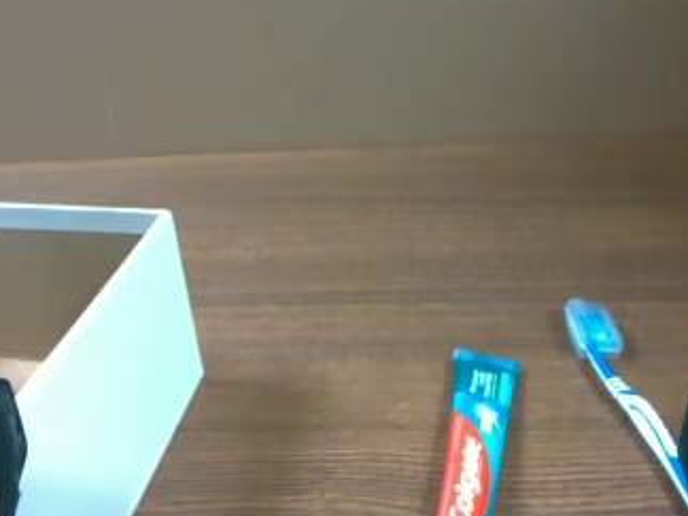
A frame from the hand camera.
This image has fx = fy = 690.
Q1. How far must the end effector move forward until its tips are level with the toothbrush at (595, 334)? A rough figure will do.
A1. 23cm

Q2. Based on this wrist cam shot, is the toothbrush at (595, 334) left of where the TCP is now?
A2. no

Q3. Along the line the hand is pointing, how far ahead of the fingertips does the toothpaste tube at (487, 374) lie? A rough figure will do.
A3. 20cm

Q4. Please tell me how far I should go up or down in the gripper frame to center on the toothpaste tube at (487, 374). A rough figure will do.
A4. 17cm down

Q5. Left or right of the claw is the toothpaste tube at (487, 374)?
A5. right

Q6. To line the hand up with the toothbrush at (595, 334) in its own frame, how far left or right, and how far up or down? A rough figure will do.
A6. 12cm right; 17cm down

